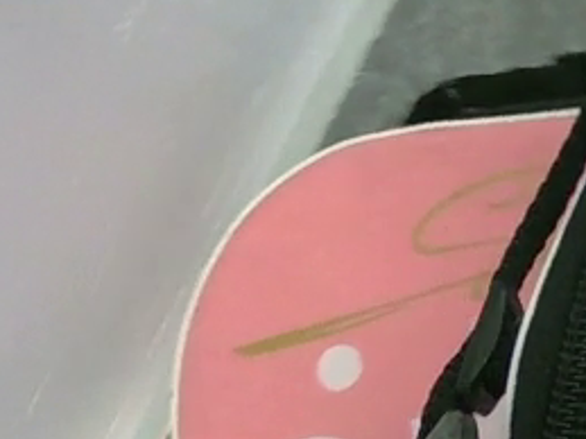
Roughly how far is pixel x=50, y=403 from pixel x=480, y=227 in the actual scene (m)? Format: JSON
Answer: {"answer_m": 0.216}
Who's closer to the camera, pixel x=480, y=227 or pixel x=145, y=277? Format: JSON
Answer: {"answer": "pixel x=480, y=227"}
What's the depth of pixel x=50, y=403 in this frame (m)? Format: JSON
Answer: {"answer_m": 0.486}
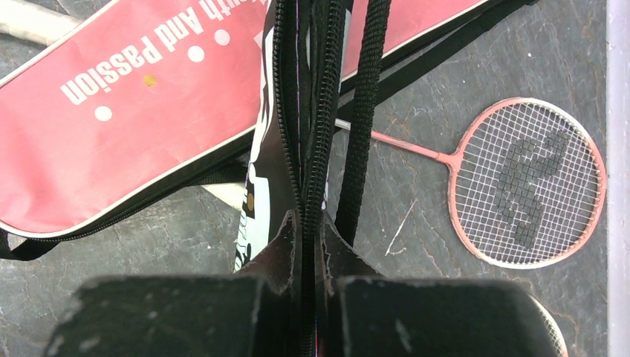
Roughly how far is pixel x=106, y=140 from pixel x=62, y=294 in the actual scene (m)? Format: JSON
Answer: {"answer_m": 0.142}
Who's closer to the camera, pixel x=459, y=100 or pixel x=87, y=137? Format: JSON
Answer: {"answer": "pixel x=87, y=137"}
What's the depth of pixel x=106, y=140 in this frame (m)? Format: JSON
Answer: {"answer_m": 0.224}
